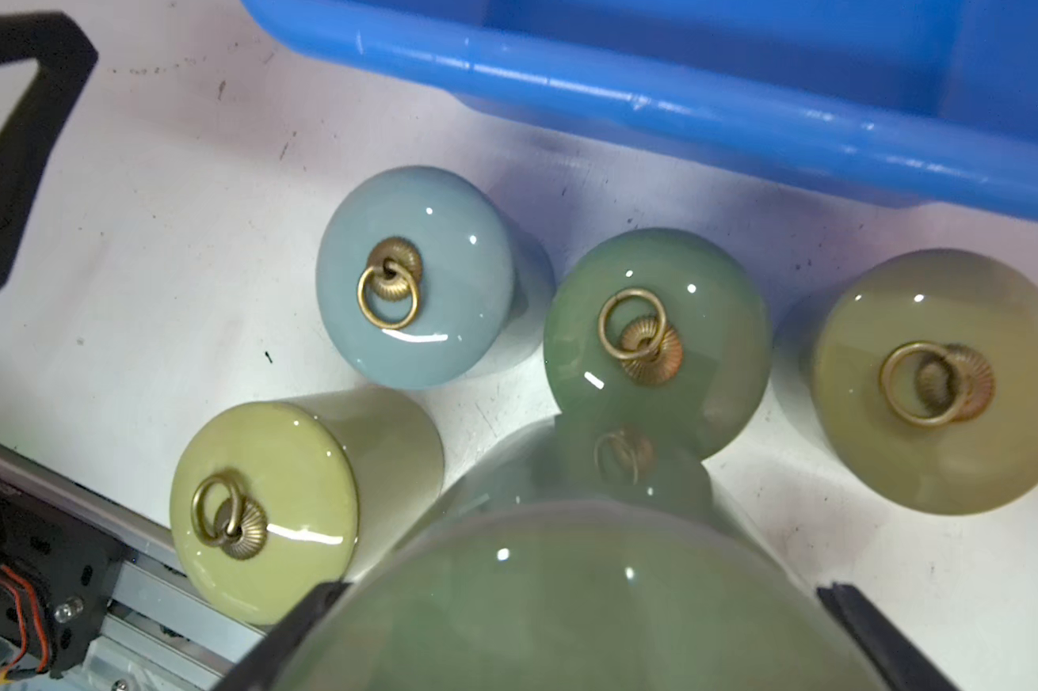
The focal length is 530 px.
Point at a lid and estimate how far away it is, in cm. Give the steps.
Location: (406, 336)
Opposite edges: (316, 277), (513, 277)
Size in the image = 513 - 316 = 197 px
True size ~ 7.7 cm
Distance from the camera = focal length * true size / size in the image = 530 * 7.7 / 197 = 20.7 cm
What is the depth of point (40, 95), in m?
0.166
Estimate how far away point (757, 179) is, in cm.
27.2
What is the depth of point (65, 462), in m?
0.325
